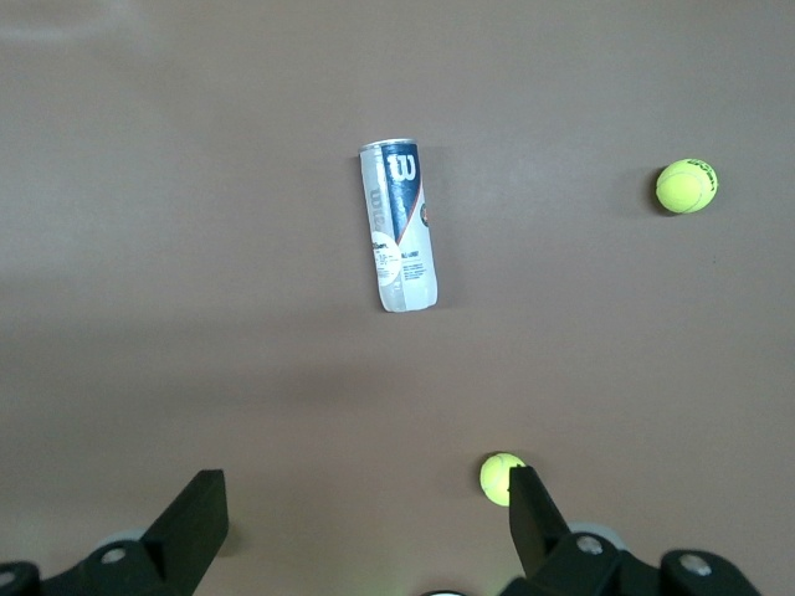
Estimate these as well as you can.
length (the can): 204mm
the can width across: 71mm
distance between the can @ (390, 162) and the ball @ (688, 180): 365mm
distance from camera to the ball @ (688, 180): 584mm
